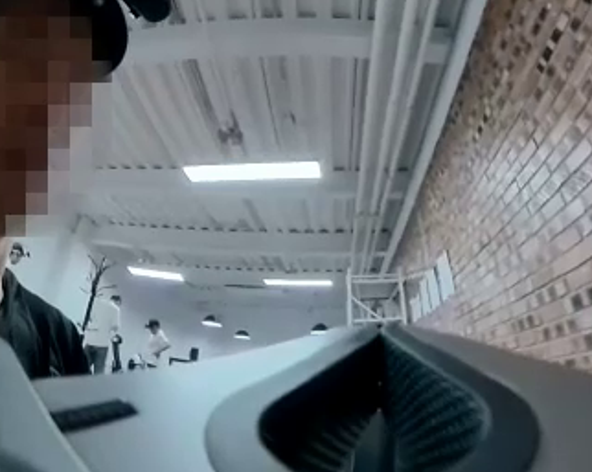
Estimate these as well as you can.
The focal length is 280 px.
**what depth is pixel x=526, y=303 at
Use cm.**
The depth is 80 centimeters.

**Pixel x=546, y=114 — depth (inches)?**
23 inches or so.

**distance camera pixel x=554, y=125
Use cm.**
It's roughly 57 centimeters from the lens.

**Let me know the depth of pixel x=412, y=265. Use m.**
Maybe 2.55 meters.

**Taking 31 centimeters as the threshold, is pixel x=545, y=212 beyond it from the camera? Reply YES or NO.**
YES

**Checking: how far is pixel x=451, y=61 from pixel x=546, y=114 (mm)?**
Roughly 1016 millimeters in a straight line.

